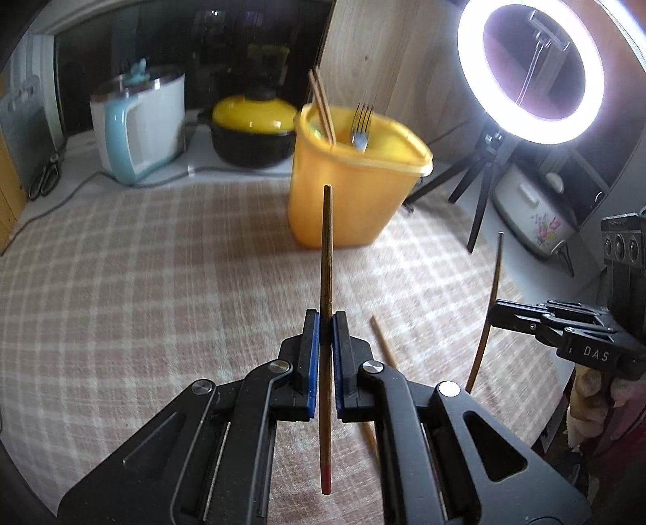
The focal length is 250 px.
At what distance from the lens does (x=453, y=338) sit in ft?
0.897

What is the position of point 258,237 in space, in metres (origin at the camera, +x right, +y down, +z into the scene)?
(-0.080, -0.022, 0.295)

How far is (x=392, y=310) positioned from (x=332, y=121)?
236mm

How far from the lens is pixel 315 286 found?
273 millimetres

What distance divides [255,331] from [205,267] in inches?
3.59

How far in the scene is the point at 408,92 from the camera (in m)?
0.448

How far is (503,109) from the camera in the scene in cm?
24.4

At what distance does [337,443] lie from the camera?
0.175m

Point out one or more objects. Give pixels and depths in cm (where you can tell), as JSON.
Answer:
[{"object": "fork", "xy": [360, 125], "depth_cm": 28.3}, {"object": "ring light", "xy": [529, 69]}, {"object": "yellow lid", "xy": [252, 129], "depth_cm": 31.1}, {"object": "plaid cloth", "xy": [162, 283], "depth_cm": 22.3}, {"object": "tripod", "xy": [485, 187], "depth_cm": 33.5}, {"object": "yellow bin", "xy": [351, 194], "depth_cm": 23.7}]

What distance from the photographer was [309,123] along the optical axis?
0.250 m

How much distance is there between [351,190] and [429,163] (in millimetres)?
92

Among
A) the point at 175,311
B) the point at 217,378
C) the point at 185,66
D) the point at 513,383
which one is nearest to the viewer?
the point at 217,378

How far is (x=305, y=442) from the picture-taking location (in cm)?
17.1

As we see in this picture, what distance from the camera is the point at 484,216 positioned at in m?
0.504

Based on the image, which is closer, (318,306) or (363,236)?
(318,306)

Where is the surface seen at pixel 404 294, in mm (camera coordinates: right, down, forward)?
(101, 49, 298)

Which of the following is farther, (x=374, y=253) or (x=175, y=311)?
(x=374, y=253)

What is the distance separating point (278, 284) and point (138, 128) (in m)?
0.297
